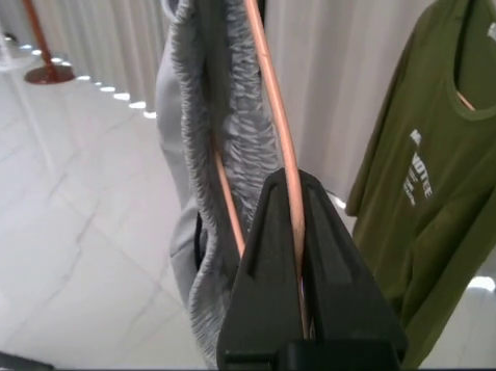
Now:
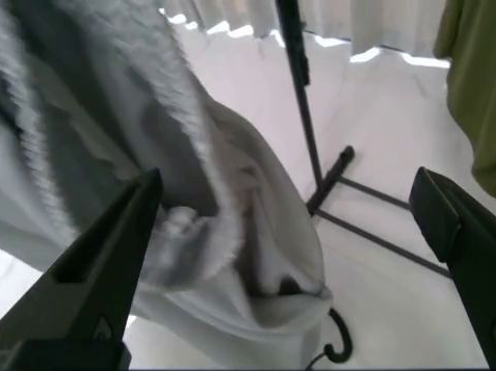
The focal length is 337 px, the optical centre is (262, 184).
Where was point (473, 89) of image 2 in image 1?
[372, 248]
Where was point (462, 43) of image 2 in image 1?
[369, 211]
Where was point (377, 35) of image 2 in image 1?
[318, 178]
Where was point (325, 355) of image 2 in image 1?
out of view
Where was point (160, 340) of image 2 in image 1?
out of view
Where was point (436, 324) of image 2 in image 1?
out of view
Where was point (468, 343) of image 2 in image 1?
out of view
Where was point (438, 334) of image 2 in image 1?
out of view
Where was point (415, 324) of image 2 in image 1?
out of view
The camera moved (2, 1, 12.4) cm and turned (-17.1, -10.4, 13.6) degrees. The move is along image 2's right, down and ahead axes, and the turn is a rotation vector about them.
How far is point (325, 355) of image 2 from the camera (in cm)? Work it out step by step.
Same point in image 1: out of view, so can't triangulate
Depth by eye ~ 85.1 cm
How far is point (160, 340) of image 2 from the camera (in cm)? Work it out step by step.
Same point in image 1: out of view, so can't triangulate
Depth by eye ~ 96.7 cm
